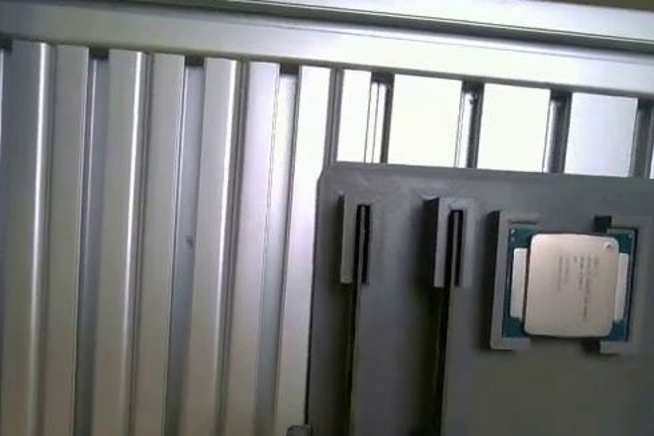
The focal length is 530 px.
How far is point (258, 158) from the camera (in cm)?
22.9
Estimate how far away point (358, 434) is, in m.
0.23
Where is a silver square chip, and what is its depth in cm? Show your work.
Location: (574, 268)
Opposite edges: (568, 336), (575, 235)
Size in pixels = sqrt((575 - 568)**2 + (336 - 235)**2) = 101 px
Real size ~ 4.2 cm
Distance from the camera = focal length * real size / size in pixels = 530 * 4.2 / 101 = 22.0 cm
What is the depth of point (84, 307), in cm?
23.1
